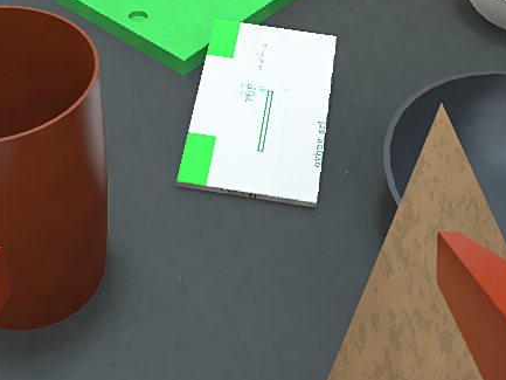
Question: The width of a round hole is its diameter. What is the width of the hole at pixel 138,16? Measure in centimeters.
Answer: 1.3 cm

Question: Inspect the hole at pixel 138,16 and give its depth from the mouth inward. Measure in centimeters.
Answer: 0.4 cm

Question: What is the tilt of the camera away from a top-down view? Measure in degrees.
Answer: 42°

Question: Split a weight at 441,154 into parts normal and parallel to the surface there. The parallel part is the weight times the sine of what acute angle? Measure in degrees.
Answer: 54°

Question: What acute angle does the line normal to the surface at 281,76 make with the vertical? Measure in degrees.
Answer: 15°

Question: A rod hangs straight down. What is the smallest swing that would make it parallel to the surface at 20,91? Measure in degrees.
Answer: 1°

